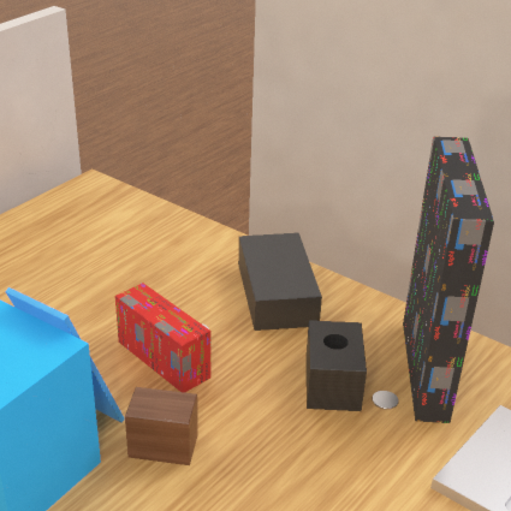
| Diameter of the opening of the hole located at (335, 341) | 2.2cm |
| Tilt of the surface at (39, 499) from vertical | 0 deg |
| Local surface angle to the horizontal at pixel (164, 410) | 0 deg |
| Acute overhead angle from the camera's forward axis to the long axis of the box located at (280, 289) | 10 deg |
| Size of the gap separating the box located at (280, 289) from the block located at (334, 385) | 4.8cm |
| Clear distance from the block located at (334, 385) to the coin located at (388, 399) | 1.0cm |
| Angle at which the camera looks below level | 33 deg |
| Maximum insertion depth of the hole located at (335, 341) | 1.2cm |
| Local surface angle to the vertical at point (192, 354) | 0 deg |
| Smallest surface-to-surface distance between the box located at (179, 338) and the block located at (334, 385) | 8.7cm |
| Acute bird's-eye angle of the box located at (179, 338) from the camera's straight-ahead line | 44 deg |
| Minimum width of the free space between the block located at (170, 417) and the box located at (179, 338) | 4.9cm |
